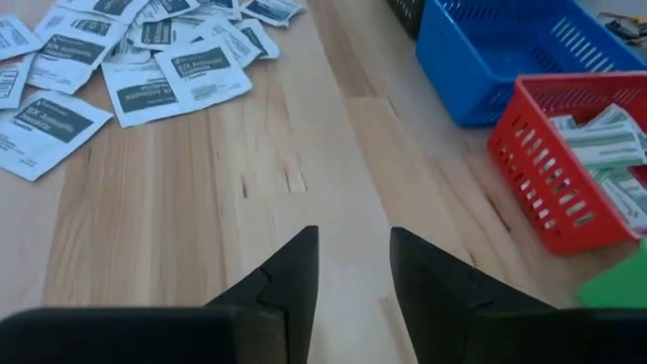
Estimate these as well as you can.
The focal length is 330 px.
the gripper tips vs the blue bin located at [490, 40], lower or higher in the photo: lower
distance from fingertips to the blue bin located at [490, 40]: 0.298 metres
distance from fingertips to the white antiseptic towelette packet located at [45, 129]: 0.194 metres
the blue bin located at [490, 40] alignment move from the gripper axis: 0.150 metres to the right / 0.073 metres up
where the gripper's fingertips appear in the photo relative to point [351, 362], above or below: above
